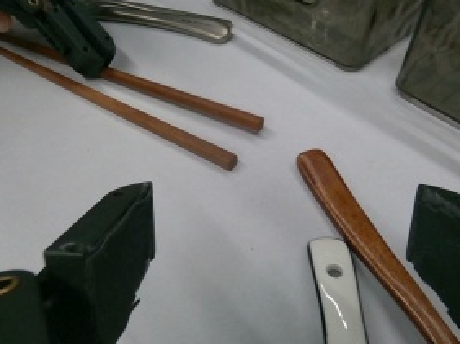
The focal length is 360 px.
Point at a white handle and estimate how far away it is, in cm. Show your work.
Location: (336, 305)
Endpoints: (322, 308), (359, 302)
Size in pixels = √((359 − 322)² + (308 − 302)²) = 37 px
Actual size ≈ 1.3 cm
Depth = focal length × actual size / size in pixels = 360 × 1.3 / 37 = 12.6 cm
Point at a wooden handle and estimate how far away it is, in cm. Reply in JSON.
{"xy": [358, 225], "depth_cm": 15.0}
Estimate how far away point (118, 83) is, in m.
0.23
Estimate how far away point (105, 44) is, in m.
0.23
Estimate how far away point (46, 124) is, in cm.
20.9
